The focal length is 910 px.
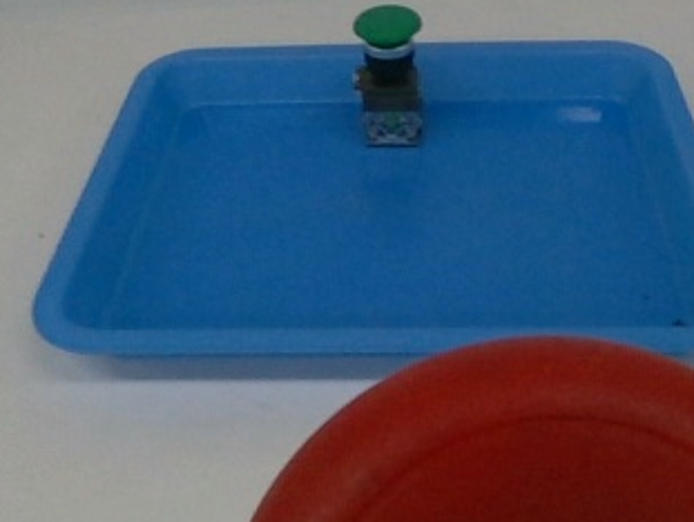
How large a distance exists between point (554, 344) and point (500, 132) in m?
0.468

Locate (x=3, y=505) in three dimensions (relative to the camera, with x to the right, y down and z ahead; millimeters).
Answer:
(-137, 99, 369)

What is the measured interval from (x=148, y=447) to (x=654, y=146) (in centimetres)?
31.3

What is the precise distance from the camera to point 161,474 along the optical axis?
0.374 m

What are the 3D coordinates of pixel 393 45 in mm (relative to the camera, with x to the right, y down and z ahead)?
(25, -114, 486)

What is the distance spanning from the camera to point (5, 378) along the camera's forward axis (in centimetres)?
42.0

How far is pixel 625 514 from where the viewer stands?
0.071m

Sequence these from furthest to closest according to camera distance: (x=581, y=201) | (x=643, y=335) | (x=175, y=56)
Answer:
(x=175, y=56) > (x=581, y=201) > (x=643, y=335)

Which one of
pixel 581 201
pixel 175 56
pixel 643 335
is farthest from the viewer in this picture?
pixel 175 56

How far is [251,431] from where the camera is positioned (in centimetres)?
38.5

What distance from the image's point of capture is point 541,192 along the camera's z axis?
48.9 cm

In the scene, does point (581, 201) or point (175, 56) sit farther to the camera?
point (175, 56)

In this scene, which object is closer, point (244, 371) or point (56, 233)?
point (244, 371)

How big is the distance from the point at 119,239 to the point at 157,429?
116 mm

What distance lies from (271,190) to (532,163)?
147mm

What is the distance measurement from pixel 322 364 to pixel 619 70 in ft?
0.907

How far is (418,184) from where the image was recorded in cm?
50.1

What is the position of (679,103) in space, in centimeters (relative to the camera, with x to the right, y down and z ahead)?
(18.5, -8.7, 49.8)

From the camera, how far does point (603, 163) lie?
505 millimetres

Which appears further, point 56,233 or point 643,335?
point 56,233

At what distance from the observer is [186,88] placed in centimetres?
56.8

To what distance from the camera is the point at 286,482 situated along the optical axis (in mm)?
77

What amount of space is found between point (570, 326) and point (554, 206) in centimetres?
9.0
